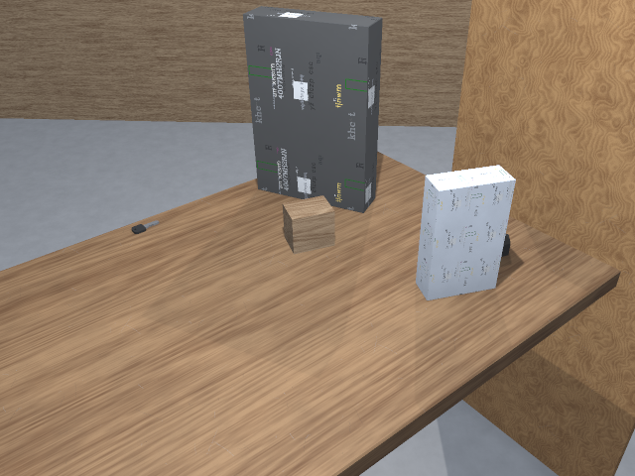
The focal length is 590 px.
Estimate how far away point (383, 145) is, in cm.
315.1
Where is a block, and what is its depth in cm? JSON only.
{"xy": [309, 224], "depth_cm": 82.7}
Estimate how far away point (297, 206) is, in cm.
84.1
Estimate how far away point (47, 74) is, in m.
3.39
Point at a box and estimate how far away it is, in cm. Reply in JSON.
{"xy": [462, 230], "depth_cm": 70.4}
